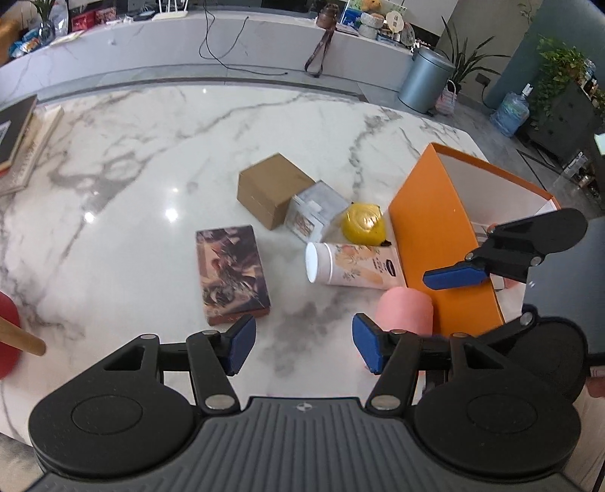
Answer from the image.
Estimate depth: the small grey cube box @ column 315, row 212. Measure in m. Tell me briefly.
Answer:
That's 0.272 m.
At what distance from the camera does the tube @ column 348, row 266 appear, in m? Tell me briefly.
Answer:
The camera is 0.272 m from the tube @ column 348, row 266.
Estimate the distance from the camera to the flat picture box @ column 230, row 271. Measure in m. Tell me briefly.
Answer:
Maybe 0.243 m.
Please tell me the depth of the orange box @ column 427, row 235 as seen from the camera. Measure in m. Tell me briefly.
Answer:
Depth: 0.276 m.
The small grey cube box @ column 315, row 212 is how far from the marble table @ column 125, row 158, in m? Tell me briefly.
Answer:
About 0.274 m, straight-line.
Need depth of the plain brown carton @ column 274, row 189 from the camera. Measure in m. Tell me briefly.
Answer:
I'd estimate 0.277 m.
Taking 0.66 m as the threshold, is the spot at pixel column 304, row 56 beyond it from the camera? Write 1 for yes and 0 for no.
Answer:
1
